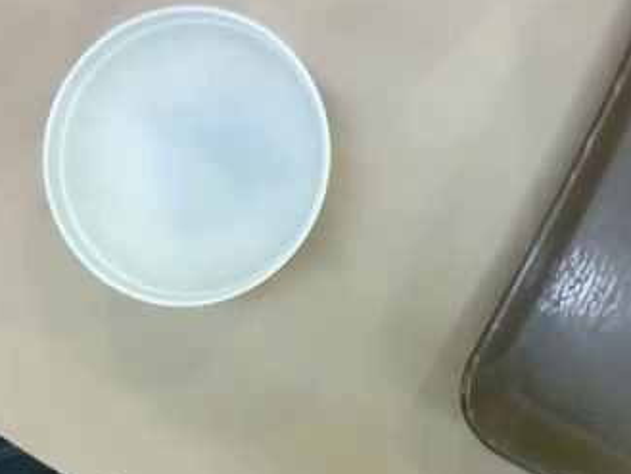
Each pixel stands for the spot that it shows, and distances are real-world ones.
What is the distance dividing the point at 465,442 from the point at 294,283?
0.340 ft

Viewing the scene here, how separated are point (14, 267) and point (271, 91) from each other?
0.151 metres

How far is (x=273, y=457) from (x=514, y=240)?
145 mm

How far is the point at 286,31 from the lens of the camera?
0.969 ft

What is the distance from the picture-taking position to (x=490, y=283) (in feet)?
0.953

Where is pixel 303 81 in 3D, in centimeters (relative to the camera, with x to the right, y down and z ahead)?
(-0.4, -5.9, 26.0)

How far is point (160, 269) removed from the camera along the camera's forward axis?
298mm

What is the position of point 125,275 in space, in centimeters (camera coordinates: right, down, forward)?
(-8.0, 1.5, 28.8)

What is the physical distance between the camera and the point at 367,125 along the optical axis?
0.293m

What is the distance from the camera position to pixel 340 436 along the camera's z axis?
302mm

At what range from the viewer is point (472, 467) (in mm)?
295

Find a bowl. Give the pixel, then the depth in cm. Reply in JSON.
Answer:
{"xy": [188, 154], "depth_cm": 29.4}

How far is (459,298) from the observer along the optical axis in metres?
0.292

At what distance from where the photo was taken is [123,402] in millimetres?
314
